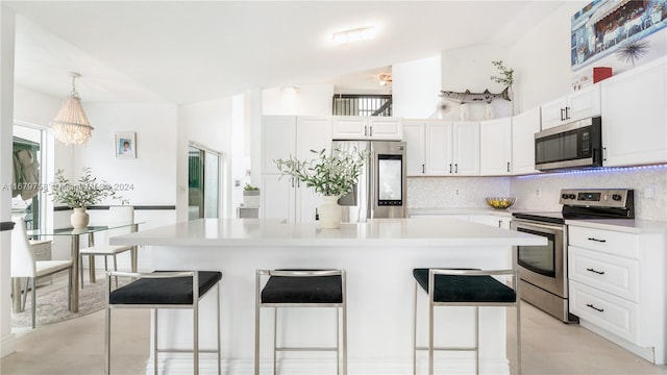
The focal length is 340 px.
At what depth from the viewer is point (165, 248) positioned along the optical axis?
2051 millimetres

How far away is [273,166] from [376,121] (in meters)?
1.50

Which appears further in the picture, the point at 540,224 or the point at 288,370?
the point at 540,224

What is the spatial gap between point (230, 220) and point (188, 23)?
1.66 metres

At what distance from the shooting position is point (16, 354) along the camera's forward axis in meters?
2.39

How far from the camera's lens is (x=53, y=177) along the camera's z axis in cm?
465

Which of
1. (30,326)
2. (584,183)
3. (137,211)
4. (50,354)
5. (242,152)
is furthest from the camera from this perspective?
(242,152)

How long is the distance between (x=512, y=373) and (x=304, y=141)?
3.32 meters

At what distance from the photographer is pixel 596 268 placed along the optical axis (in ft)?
8.66

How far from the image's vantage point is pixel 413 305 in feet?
6.68

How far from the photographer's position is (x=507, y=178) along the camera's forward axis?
481cm

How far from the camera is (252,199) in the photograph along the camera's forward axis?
167 inches

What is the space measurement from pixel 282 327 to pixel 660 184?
314 cm

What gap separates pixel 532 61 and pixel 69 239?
6.85 meters

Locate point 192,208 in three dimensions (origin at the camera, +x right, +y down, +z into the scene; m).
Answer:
(-2.44, 0.37, 5.81)

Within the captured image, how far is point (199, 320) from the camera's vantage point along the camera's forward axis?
2.03 m

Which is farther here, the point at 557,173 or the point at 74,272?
the point at 557,173

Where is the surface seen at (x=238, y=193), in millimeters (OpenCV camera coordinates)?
(-2267, 136, 7992)

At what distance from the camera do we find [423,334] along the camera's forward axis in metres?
2.03

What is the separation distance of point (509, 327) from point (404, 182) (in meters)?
2.05

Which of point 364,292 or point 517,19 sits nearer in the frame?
point 364,292

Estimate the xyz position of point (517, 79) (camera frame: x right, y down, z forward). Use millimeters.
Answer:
(2554, -1498, 4668)

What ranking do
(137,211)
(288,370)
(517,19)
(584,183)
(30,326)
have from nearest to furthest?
(288,370) → (30,326) → (584,183) → (517,19) → (137,211)
